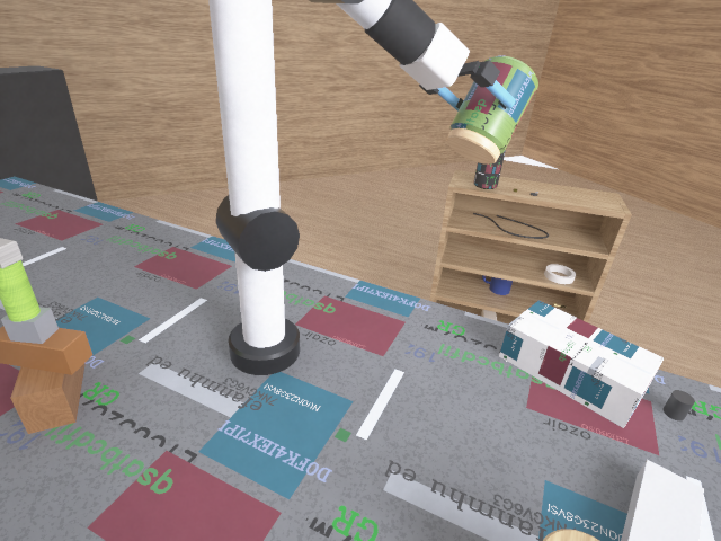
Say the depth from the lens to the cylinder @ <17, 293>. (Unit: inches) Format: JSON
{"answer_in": 17.8}

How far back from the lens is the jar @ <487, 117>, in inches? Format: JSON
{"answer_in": 24.0}

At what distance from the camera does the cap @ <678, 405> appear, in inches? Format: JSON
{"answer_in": 21.8}

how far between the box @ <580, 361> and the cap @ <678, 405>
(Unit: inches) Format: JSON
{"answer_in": 5.3}

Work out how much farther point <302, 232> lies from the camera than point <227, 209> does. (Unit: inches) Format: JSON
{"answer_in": 89.8}

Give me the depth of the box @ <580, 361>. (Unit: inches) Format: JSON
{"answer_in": 22.1}

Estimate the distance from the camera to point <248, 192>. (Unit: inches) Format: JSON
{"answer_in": 18.7}

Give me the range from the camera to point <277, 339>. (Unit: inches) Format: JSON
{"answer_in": 23.4}

